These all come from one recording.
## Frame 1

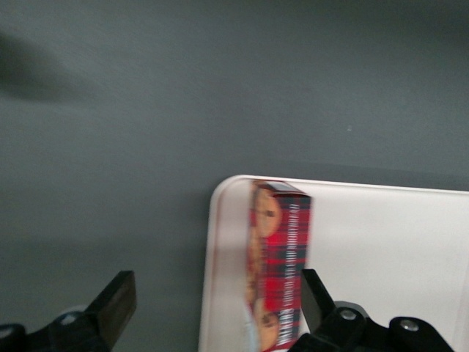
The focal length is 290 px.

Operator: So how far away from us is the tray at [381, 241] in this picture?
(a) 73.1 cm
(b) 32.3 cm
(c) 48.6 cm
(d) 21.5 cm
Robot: b
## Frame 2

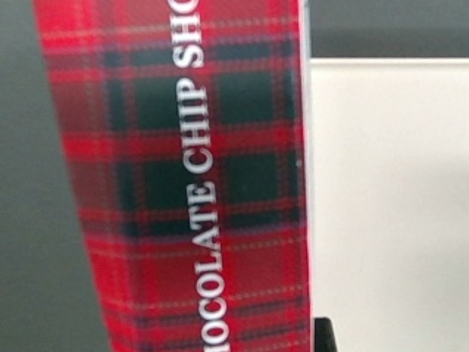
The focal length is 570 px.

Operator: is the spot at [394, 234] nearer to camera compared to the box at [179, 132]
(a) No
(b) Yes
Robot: a
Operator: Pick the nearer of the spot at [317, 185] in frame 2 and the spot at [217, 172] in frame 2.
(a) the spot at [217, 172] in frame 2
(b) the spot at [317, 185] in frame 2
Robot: a
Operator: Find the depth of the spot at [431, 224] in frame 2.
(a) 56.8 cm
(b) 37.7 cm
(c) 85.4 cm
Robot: b
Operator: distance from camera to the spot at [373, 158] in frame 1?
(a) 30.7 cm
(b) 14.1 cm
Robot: a
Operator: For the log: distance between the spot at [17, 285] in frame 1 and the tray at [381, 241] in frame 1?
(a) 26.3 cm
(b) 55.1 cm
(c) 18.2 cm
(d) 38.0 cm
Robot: d
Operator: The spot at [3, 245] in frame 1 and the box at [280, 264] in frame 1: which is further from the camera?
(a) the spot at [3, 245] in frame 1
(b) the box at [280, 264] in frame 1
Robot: a
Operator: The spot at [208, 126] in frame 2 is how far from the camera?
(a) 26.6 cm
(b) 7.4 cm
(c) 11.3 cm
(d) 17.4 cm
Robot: b
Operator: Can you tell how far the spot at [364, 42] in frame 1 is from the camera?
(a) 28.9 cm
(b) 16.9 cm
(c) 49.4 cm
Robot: a
